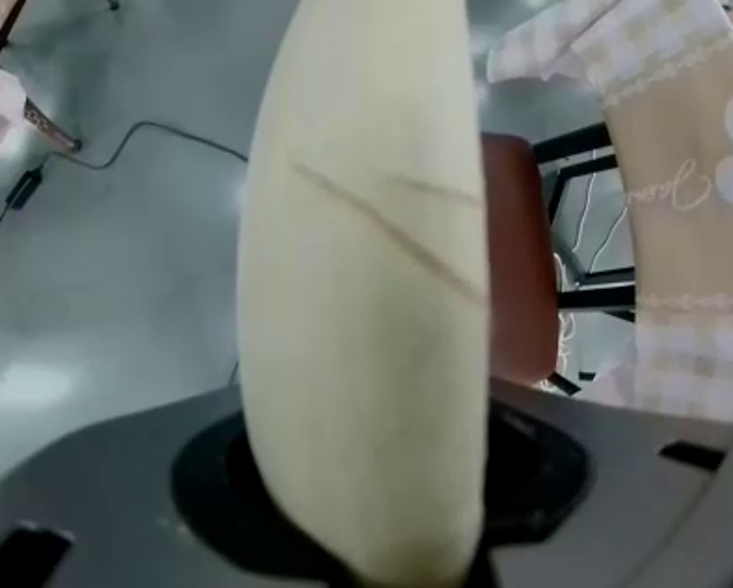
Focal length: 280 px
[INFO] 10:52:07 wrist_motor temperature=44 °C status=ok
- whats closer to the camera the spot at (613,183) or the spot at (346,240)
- the spot at (346,240)
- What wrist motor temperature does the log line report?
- 44 °C
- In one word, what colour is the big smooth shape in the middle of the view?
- Cream
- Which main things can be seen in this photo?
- Long pale object, chair, tablecloth, cables, floor
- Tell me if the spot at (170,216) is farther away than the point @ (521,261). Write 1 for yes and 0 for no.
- 1
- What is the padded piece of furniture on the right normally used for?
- It is normally used for sitting on.
